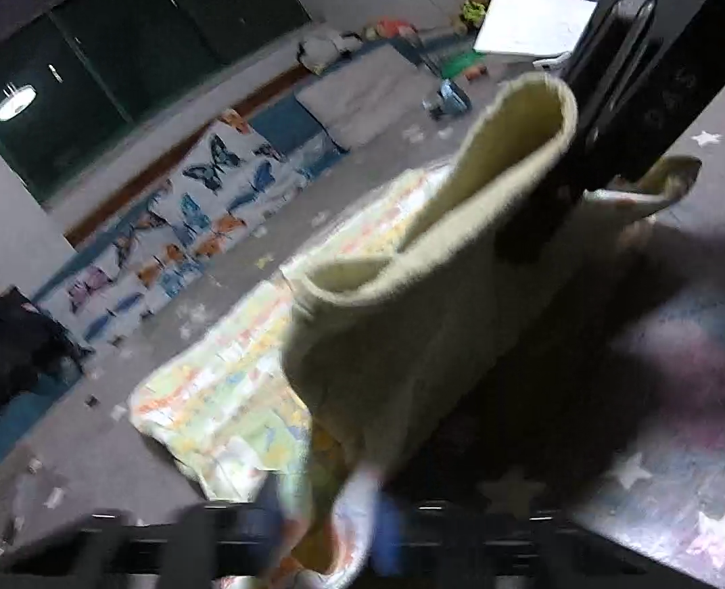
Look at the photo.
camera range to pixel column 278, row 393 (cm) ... 28
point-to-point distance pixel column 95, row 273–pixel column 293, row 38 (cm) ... 203
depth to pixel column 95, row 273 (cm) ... 174
